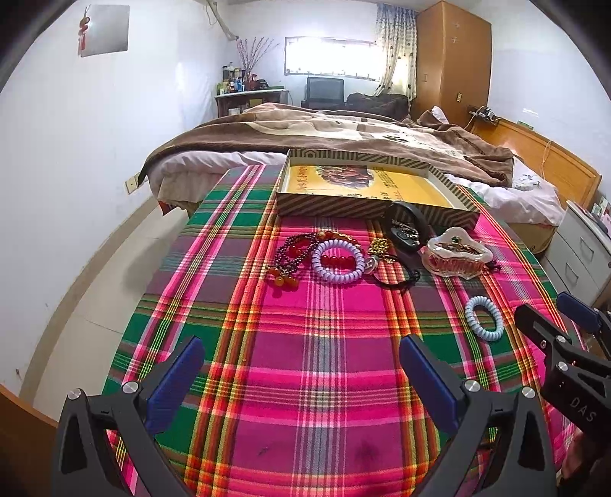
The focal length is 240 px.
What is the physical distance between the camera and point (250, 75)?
2006 mm

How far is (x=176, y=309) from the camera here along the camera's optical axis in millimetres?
199

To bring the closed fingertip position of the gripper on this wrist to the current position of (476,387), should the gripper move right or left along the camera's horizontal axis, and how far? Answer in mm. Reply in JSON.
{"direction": "right", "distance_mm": 61}

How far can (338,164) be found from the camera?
478 mm

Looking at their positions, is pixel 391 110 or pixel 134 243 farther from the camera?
pixel 391 110

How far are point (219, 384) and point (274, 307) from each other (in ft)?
0.272

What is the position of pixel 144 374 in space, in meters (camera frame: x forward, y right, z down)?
(0.146, -0.129, 0.088)

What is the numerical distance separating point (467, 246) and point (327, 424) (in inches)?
9.82

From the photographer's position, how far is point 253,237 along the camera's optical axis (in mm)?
282

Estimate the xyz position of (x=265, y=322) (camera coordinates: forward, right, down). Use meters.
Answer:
(0.193, -0.031, 0.047)

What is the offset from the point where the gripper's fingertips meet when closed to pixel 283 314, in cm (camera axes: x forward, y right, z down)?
(6.8, -1.6, 0.6)

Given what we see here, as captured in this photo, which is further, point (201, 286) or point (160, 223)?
point (160, 223)

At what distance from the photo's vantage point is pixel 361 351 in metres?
0.175

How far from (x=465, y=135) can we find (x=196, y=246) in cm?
185.8

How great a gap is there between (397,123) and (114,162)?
212.4 centimetres

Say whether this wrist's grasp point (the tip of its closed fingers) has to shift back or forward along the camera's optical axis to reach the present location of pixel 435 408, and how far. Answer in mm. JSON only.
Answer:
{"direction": "back", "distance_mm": 65}

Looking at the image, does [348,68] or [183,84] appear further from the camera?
[348,68]

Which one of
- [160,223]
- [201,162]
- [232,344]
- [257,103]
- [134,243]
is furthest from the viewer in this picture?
[257,103]

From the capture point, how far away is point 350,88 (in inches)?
83.21

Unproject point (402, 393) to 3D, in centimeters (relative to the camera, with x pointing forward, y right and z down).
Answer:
(14.5, 7.4, 9.3)

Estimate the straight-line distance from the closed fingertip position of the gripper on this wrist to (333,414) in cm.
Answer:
6.9

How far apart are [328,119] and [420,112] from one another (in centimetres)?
156.4

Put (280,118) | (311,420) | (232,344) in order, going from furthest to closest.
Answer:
(280,118)
(232,344)
(311,420)

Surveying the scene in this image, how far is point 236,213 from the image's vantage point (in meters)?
0.326

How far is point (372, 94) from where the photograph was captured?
2.108 metres

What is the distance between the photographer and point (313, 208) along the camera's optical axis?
30.8cm

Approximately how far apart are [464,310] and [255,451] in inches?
9.04
